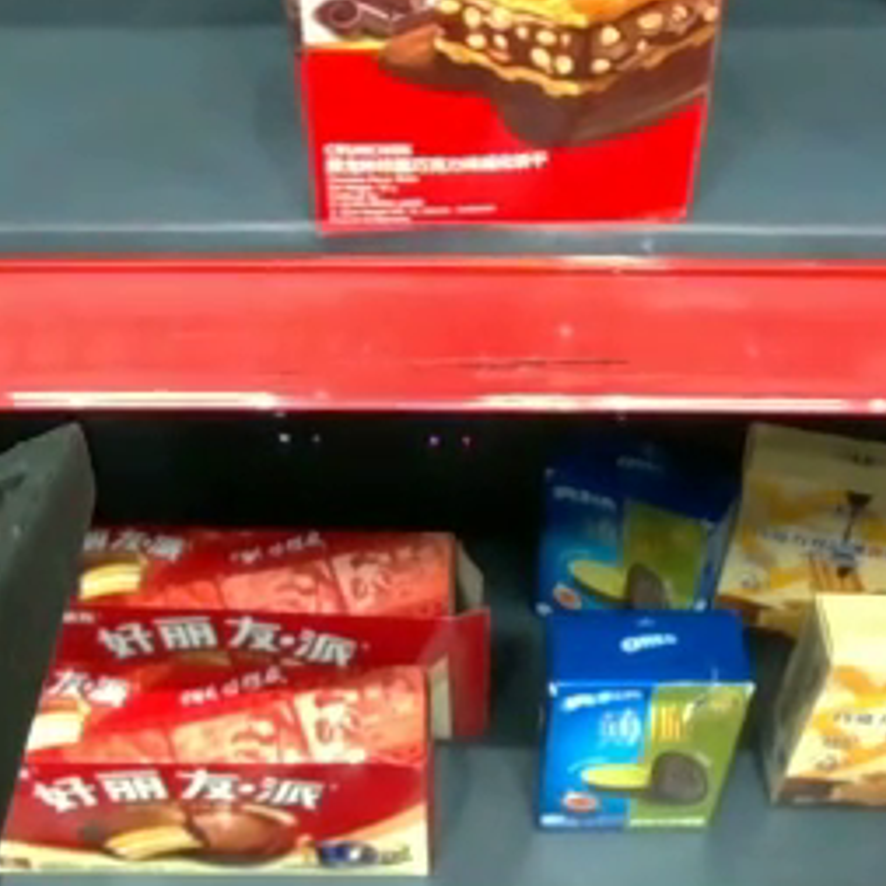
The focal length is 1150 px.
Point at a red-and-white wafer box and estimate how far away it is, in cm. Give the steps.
Pixel: (506, 36)
Edge pixels: (302, 50), (716, 50)
Size in the image = 716 - 302 = 414 px
Real size ≈ 8.5 cm
Distance from the camera = focal length * real size / size in the image = 1150 * 8.5 / 414 = 23.6 cm
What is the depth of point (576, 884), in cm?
55.7
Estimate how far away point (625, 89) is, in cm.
24.0
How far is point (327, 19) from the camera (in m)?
0.22
